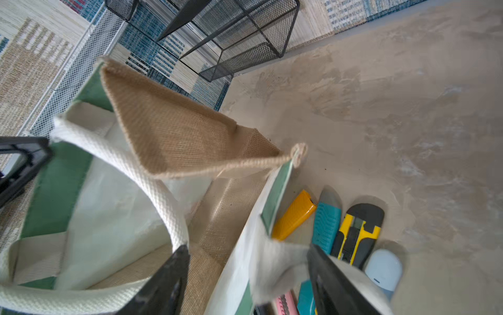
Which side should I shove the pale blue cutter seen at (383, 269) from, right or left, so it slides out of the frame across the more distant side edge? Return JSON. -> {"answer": "right"}
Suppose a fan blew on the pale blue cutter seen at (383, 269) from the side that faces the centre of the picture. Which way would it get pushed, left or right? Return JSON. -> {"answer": "right"}
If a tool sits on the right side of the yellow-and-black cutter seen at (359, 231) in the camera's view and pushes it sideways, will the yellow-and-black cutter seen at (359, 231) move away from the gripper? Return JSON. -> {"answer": "no"}
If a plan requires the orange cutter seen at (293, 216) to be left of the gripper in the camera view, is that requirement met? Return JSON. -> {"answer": "no"}
